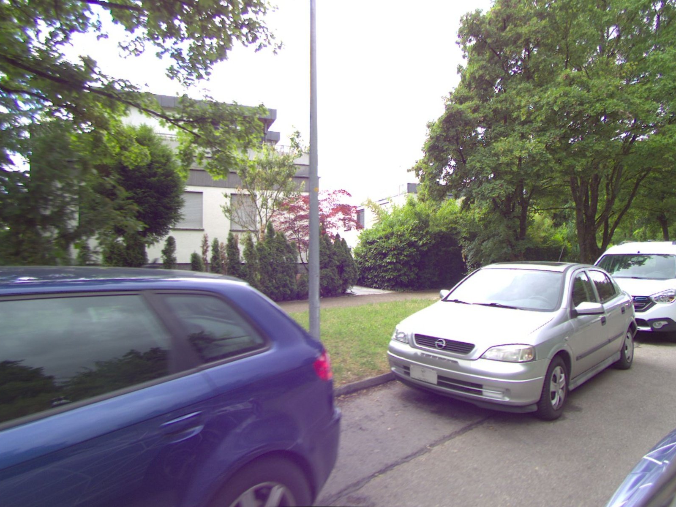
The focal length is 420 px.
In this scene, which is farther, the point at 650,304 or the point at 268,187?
the point at 268,187

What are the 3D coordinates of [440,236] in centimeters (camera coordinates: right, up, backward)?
(423, 67, -1753)

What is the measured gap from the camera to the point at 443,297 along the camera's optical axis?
535 centimetres

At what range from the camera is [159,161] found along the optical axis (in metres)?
9.93

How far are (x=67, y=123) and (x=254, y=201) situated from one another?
11.5 meters

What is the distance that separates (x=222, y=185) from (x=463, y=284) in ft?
44.9

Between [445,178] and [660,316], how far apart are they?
9.07 meters

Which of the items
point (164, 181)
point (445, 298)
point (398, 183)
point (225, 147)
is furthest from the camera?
point (398, 183)

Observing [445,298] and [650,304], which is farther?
[650,304]

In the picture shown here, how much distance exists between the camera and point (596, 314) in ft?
15.6

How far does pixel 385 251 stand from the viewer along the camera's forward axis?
1641 centimetres

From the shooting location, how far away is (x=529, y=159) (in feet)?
39.0

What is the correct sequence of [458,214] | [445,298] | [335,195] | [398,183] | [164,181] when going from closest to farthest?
[445,298] < [164,181] < [335,195] < [458,214] < [398,183]

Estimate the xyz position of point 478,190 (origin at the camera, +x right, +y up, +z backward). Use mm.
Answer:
(3949, 1703, -11991)

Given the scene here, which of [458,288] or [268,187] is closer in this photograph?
[458,288]

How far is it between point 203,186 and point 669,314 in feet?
49.6

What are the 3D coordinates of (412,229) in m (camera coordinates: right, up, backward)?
(2.92, 0.91, -16.56)

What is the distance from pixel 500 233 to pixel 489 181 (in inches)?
94.4

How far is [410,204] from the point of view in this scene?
663 inches

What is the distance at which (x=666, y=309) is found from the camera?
24.3 feet

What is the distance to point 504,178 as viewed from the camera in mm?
11443

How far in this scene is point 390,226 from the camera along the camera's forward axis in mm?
16510

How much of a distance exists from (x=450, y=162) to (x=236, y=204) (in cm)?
759
